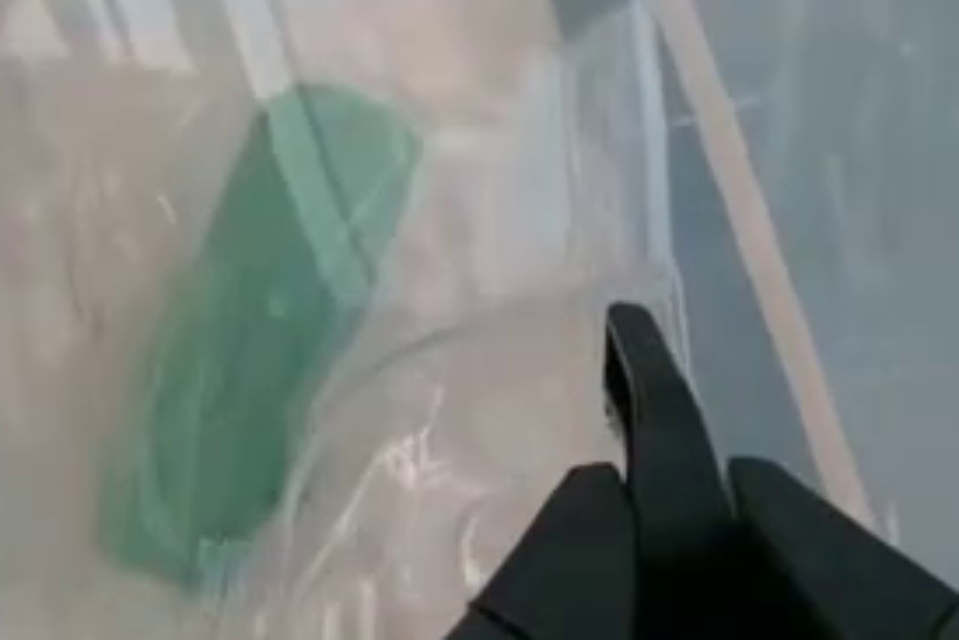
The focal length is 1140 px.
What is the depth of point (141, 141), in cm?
28.7
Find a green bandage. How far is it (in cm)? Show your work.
Pixel: (257, 337)
Edges: (142, 568), (364, 96)
Apparent size = sqrt((364 - 142)^2 + (568 - 96)^2) = 522 px
Real size: about 13.2 cm
Depth = focal length * real size / apparent size = 1140 * 13.2 / 522 = 28.8 cm
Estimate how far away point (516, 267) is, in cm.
30.6
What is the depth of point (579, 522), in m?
0.088
